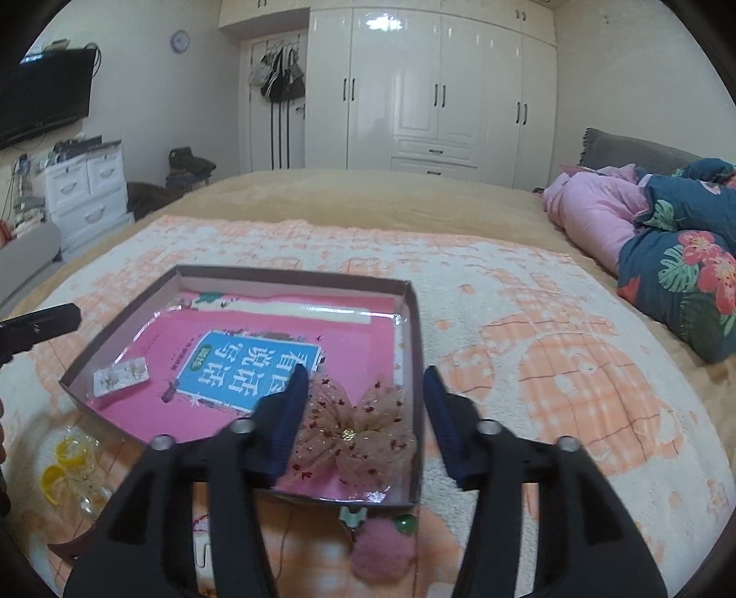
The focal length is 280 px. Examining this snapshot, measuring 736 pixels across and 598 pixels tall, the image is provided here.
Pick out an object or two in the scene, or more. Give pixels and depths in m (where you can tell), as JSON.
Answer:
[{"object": "pink fuzzy pompom charm", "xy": [380, 550]}, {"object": "small green bead", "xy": [405, 522], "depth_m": 0.110}]

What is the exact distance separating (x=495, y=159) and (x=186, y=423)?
2789 millimetres

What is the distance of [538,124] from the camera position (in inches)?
74.60

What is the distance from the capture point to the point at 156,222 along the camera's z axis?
1.917ft

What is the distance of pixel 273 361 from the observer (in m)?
0.233

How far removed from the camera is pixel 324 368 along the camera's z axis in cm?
23.2

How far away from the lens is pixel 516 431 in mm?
176

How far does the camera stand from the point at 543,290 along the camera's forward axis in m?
0.363

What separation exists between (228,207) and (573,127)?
2.686 metres

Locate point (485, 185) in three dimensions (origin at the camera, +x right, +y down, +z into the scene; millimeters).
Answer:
(664, -652, 1373)

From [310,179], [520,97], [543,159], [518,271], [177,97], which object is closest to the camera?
[518,271]

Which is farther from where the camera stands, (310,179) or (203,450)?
(310,179)

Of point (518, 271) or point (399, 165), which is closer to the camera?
point (518, 271)

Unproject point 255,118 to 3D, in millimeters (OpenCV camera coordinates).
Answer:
(-1272, -2126, 2573)

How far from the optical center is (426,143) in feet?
7.172

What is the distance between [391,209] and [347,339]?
527 mm

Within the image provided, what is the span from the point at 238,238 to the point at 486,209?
2.484ft

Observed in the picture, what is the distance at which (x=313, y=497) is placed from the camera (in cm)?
11.1
